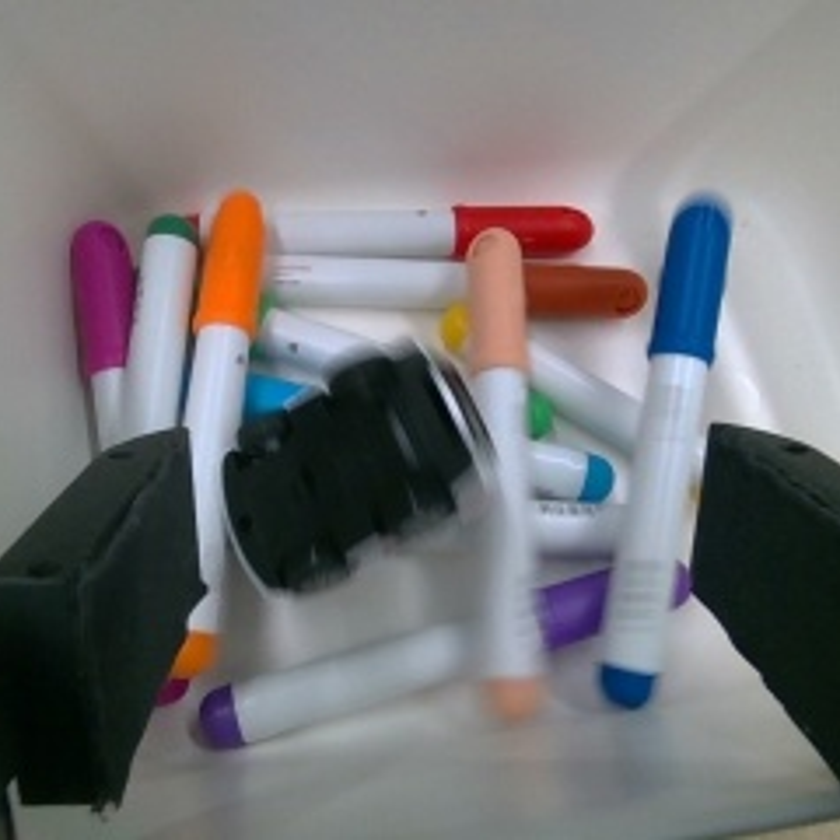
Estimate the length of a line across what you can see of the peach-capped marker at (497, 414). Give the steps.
True size ≈ 13.4 cm
Endpoints: (488, 232), (513, 718)
Size in pixels = √((513 − 488)² + (718 − 232)²) = 487 px
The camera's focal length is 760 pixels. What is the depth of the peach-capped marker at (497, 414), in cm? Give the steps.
Distance = focal length × true size ÷ size in pixels = 760 × 13.4 ÷ 487 = 20.9 cm
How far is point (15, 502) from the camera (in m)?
0.159
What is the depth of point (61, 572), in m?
0.066
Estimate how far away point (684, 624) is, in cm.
21.3
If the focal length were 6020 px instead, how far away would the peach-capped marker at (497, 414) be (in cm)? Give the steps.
Distance = focal length × true size ÷ size in pixels = 6020 × 13.4 ÷ 487 = 165.6 cm
